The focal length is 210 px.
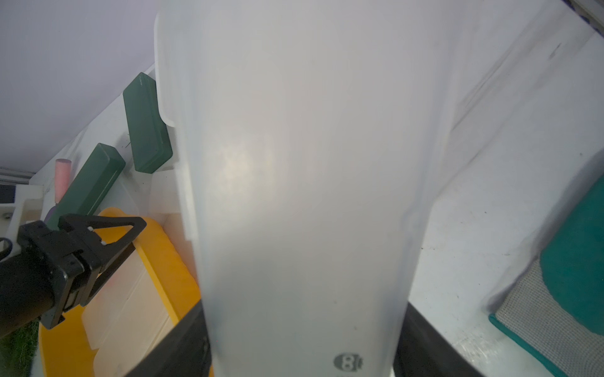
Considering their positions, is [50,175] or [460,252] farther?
[50,175]

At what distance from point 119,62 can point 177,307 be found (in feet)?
1.74

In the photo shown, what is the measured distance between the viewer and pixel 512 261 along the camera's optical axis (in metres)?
0.19

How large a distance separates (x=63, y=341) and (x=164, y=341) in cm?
45.8

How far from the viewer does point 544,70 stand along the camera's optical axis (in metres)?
0.20

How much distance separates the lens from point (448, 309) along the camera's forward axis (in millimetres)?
199

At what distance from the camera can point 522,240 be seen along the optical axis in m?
0.19

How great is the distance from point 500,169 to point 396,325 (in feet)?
0.69

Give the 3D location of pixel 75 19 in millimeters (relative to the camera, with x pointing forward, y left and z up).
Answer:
(394, 416, 288)

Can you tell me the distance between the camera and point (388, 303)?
78mm

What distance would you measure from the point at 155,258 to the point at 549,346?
1.312 feet

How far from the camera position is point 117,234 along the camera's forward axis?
272 mm

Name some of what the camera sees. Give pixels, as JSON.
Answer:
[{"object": "frosted case", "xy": [300, 195]}]

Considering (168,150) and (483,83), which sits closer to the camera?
(483,83)

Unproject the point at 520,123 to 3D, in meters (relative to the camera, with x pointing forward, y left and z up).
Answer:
(0.202, -0.214, 0.054)

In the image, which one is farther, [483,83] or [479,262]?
[483,83]

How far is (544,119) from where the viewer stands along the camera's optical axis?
0.644ft

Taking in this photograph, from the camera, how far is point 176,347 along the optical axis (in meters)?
0.07
